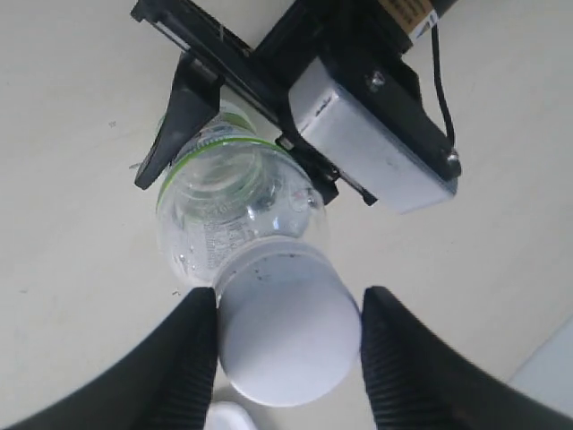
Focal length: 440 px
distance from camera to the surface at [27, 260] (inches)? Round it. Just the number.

12

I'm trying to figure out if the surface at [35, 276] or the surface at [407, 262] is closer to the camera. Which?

surface at [35, 276]

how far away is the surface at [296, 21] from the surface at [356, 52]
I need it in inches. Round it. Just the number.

2

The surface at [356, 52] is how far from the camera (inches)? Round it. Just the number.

6

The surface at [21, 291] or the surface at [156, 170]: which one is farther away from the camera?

surface at [21, 291]

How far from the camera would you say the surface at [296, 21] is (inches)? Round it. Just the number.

8

